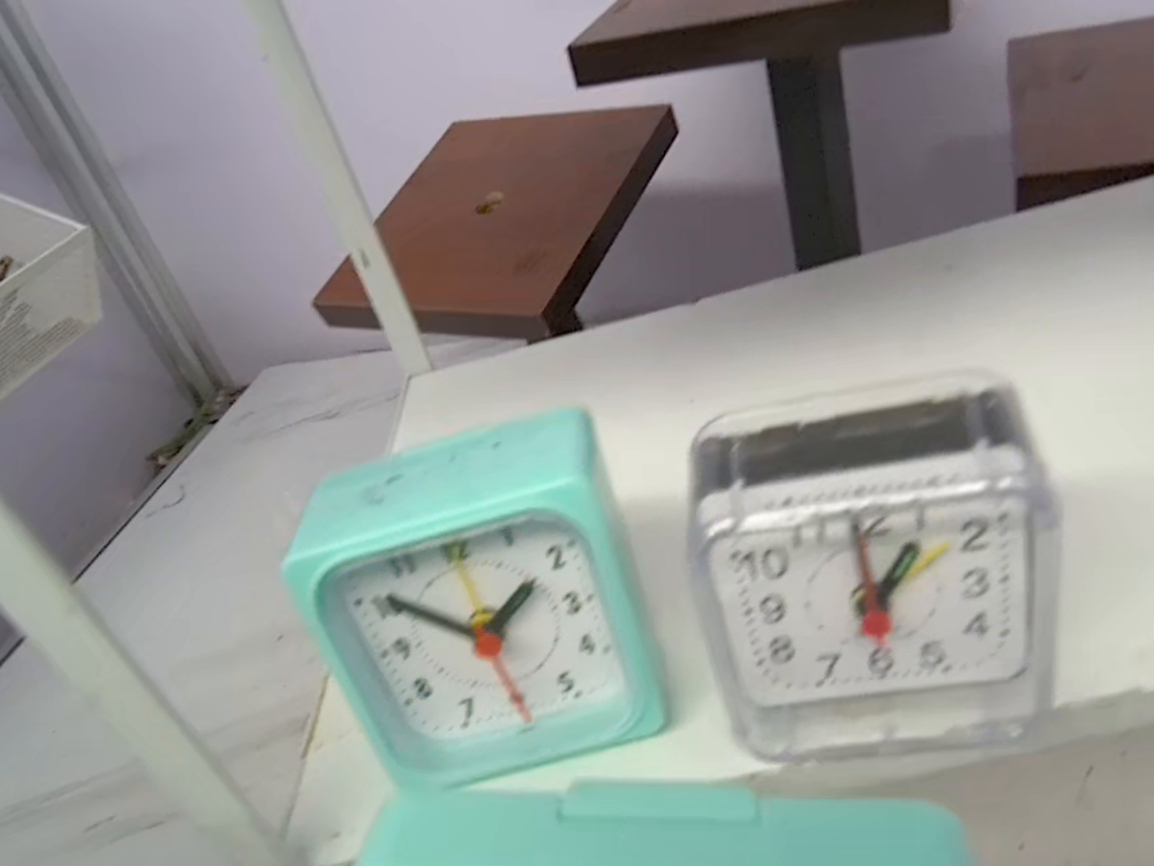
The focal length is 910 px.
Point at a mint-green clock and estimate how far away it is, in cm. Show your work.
Pixel: (462, 581)
Edge pixels: (320, 651), (628, 563)
Apparent size = √((628 − 320)² + (651 − 563)²) = 320 px
Actual size ≈ 5.9 cm
Distance = focal length × actual size / apparent size = 910 × 5.9 / 320 = 16.8 cm
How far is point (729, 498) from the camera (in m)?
0.155
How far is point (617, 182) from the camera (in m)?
0.441
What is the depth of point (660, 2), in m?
0.383
